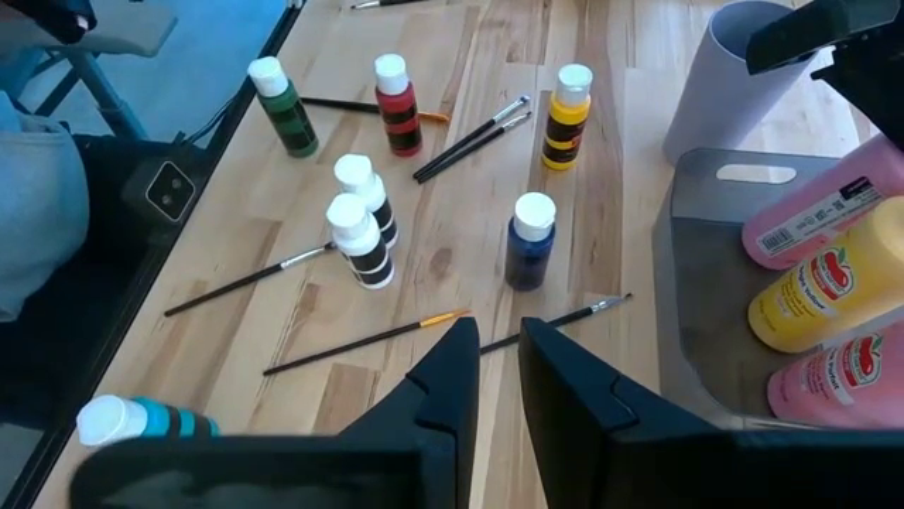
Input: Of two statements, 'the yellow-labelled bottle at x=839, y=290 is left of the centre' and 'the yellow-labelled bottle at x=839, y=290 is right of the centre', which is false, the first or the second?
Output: the first
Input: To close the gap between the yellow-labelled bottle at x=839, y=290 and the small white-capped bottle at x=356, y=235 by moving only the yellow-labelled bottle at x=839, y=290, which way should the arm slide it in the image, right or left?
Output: left
